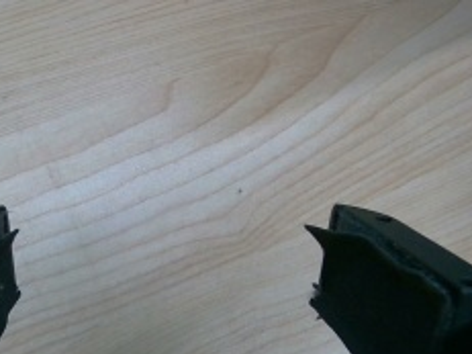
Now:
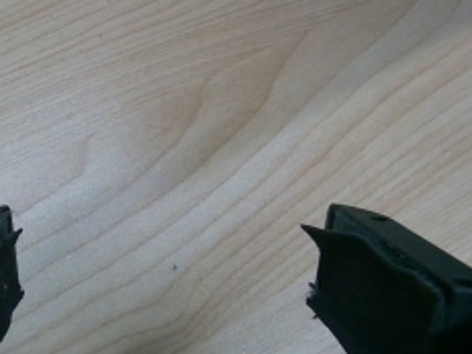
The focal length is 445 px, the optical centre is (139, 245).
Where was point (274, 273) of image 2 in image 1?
[323, 205]
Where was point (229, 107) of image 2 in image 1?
[293, 70]
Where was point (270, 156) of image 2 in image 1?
[325, 113]
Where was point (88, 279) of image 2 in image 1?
[168, 192]
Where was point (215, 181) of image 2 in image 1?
[277, 127]
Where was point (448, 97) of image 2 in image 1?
out of view
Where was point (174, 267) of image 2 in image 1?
[239, 191]
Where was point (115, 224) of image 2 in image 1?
[192, 152]
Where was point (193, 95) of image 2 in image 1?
[262, 57]
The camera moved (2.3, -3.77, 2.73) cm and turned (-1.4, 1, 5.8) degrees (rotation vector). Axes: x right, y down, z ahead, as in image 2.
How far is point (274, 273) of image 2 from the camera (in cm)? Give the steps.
Same point in image 1: (323, 205)
Lens distortion: small
Corrected for the turn = (323, 205) rotated by (1.4, -1, -5.8) degrees = (309, 176)
Parallax in y = 176 - 273 = -97 px
Pixels from centre = 176 - 245 = -69 px
Depth = (focal length * move down - pixels from centre * move ahead) / parallax = (445 * (-3.77) - (-69) * 2.73) / (-97) = (-1677.65 - (-188.37)) / (-97) = -1489.28 / (-97) = 15.4 cm
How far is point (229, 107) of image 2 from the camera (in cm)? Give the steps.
Same point in image 1: (293, 70)
Lens distortion: small
Corrected for the turn = (293, 70) rotated by (1.4, -1, -5.8) degrees = (267, 44)
Parallax in y = 44 - 107 = -63 px
Pixels from centre = 44 - 245 = -201 px
Depth = (focal length * move down - pixels from centre * move ahead) / parallax = (445 * (-3.77) - (-201) * 2.73) / (-63) = (-1677.65 - (-548.73)) / (-63) = -1128.92 / (-63) = 17.9 cm
